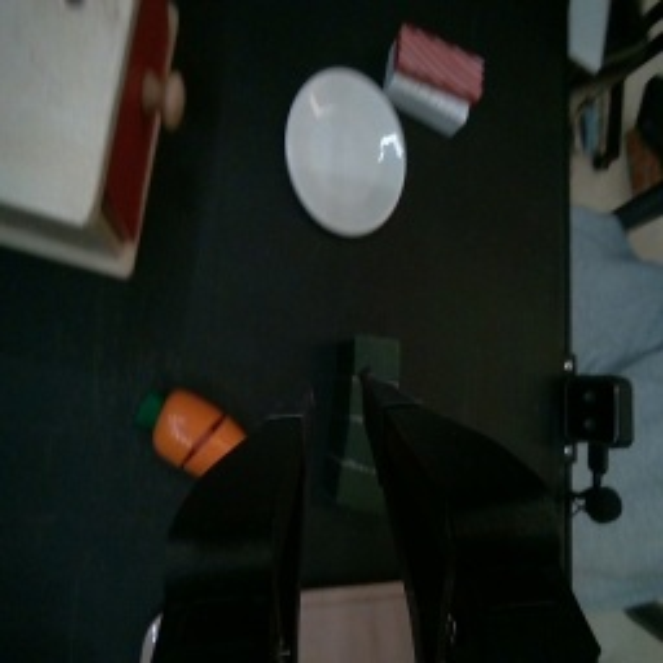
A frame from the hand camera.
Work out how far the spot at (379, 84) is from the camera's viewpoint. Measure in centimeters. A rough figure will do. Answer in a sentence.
The z-distance from the camera to the spot at (379, 84) is 36 cm.

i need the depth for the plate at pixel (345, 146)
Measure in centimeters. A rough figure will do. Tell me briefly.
The depth of the plate at pixel (345, 146) is 34 cm.

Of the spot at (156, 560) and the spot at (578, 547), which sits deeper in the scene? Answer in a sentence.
Depth comparison of the spot at (156, 560) and the spot at (578, 547): the farther is the spot at (578, 547).

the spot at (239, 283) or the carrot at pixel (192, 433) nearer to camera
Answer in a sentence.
Weighing the spot at (239, 283) against the carrot at pixel (192, 433) for camera distance, the nearer is the carrot at pixel (192, 433).

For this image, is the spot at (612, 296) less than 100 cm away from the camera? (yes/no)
Yes.

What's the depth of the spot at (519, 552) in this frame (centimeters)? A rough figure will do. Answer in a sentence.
The camera is separated from the spot at (519, 552) by 7 cm.

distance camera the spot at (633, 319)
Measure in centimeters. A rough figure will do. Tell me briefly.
The scene depth at the spot at (633, 319) is 58 cm.

